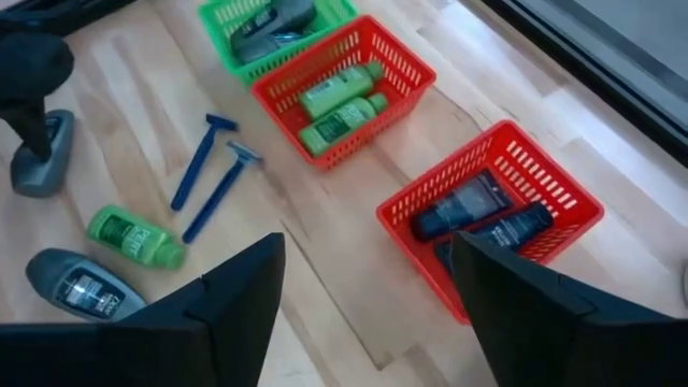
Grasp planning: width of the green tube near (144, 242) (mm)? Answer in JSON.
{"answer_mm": 36}

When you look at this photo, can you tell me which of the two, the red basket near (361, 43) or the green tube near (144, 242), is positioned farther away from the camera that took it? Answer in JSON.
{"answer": "red basket"}

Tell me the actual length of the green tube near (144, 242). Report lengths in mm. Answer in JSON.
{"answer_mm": 99}

